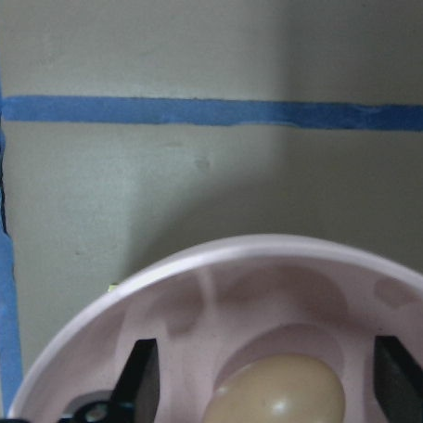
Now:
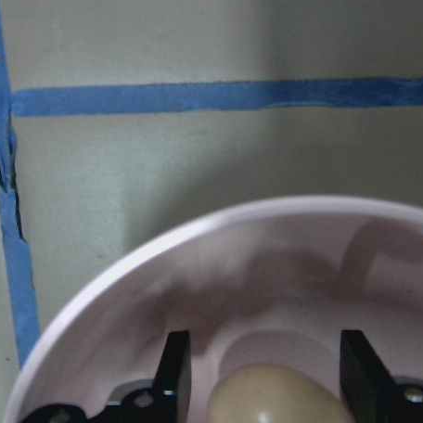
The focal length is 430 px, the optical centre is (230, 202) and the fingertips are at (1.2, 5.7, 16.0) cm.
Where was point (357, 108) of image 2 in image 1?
[321, 129]
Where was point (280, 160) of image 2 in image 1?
[248, 173]
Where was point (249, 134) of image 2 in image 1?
[220, 149]
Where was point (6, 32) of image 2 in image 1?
[1, 42]
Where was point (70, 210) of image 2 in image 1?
[51, 209]
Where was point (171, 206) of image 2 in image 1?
[146, 210]
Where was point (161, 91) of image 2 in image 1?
[141, 104]
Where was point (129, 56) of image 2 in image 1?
[112, 70]
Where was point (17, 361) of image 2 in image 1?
out of view
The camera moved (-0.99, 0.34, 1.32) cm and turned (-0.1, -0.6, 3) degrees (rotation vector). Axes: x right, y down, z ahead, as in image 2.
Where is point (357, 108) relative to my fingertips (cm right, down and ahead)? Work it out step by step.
Match in image 1: (321, 129)
Lens distortion: small
With the camera's turn undone = (321, 129) rotated by (0.1, 0.6, -3) degrees = (322, 123)
Parallax in x = 322 - 357 = -35 px
Pixels from centre = 322 - 230 = 92 px
Depth = (focal length × move right - pixels from centre × move ahead) / parallax = (430 × (-0.99) - 92 × 1.32) / (-35) = (-425.7 - 121.44) / (-35) = -547.14 / (-35) = 15.6 cm
Right of the camera = (x - centre x) × depth / focal length = (357 - 230) × 15.6 / 430 = 4.6 cm
Down from the camera = (y - centre y) × depth / focal length = (108 - 202) × 15.6 / 430 = -3.4 cm
From the fingertips = (right, down, depth) - fingertips = (4.6, -3.4, 15.6) - (1.2, 5.7, 16.0) = (3.4, -9.1, -0.4) cm
Between the fingers? no
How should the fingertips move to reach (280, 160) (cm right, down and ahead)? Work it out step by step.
Match in image 1: (248, 173)
Lens distortion: small
With the camera's turn undone = (248, 173) rotated by (0.1, 0.6, -3) degrees = (251, 171)
Parallax in x = 251 - 280 = -29 px
Pixels from centre = 251 - 230 = 21 px
Depth = (focal length × move right - pixels from centre × move ahead) / parallax = (430 × (-0.99) - 21 × 1.32) / (-29) = (-425.7 - 27.72) / (-29) = -453.42 / (-29) = 15.6 cm
Right of the camera = (x - centre x) × depth / focal length = (280 - 230) × 15.6 / 430 = 1.8 cm
Down from the camera = (y - centre y) × depth / focal length = (160 - 202) × 15.6 / 430 = -1.5 cm
From the fingertips = (right, down, depth) - fingertips = (1.8, -1.5, 15.6) - (1.2, 5.7, 16.0) = (0.6, -7.2, -0.4) cm
Between the fingers? no
